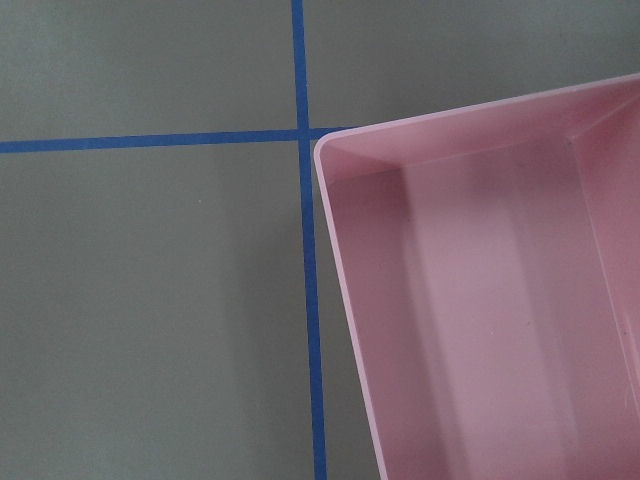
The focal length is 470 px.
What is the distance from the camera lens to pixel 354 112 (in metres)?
0.408

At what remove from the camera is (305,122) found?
0.406 meters

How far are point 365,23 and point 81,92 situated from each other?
257 mm

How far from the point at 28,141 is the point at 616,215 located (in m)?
0.497

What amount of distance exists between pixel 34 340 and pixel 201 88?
255 millimetres

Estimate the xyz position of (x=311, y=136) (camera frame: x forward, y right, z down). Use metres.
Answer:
(0.406, -0.008, -0.093)

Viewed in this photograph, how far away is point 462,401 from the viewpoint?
38.6 cm

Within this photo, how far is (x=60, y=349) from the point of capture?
38.5 cm

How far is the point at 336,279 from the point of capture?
0.395m

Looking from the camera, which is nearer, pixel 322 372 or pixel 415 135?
pixel 415 135

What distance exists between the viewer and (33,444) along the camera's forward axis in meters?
0.379

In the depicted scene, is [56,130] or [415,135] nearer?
[415,135]

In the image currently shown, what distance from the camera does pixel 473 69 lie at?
413mm

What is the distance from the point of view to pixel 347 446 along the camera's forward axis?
0.384 metres

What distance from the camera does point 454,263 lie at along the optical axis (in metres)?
0.396

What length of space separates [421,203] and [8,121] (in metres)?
0.364

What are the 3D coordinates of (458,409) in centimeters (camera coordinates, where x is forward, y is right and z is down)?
(38.6, 11.4, 13.8)

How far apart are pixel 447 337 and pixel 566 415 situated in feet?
0.388

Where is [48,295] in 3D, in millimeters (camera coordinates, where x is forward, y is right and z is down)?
(389, -228, 44)

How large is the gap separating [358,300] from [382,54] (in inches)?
8.58
